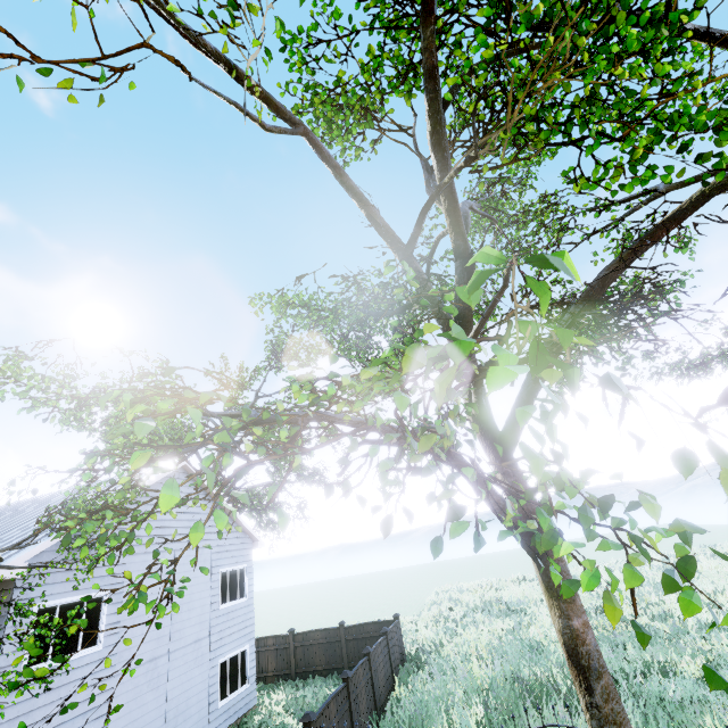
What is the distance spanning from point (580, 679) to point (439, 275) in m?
5.76

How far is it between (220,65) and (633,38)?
5.40 meters

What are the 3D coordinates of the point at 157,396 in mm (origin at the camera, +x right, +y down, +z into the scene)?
(-1401, 220, 2471)

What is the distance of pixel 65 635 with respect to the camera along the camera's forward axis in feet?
30.3

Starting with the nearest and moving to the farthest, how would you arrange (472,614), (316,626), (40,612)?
(40,612)
(472,614)
(316,626)

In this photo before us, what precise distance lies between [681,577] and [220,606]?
16.7 m

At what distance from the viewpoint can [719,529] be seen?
4428 cm

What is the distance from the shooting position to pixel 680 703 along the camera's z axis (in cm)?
988

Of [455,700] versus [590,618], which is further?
[590,618]

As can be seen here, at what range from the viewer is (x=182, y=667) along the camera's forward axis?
1211 cm

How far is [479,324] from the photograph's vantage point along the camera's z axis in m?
5.15

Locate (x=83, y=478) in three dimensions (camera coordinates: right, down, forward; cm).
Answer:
(-361, 147, 469)

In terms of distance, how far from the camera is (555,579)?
244cm

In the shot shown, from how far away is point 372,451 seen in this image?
2.51 m

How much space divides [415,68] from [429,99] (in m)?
1.18

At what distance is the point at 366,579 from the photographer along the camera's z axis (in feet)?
201

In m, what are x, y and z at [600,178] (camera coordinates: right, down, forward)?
(3.09, -2.43, 4.76)

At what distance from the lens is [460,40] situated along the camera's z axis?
6.77m

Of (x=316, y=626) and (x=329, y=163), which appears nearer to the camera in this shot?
(x=329, y=163)

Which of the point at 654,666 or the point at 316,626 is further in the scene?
the point at 316,626

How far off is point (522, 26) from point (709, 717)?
14379 millimetres

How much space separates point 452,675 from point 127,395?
52.4ft

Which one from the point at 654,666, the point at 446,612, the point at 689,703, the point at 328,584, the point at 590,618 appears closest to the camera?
the point at 689,703
